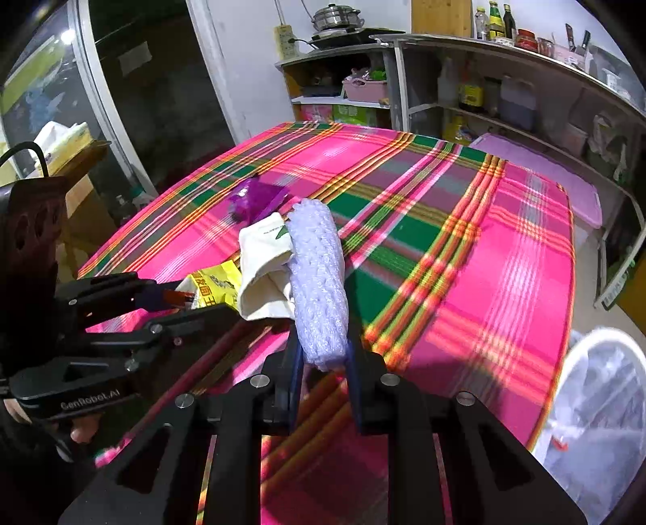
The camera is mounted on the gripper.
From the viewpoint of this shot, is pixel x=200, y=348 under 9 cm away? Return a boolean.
False

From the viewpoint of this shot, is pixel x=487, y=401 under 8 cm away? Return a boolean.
False

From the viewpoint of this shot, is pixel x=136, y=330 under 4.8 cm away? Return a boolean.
False

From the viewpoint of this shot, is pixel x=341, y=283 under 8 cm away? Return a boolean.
False

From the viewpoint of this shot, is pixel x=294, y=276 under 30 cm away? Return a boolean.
True

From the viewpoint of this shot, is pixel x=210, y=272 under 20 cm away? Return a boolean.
True

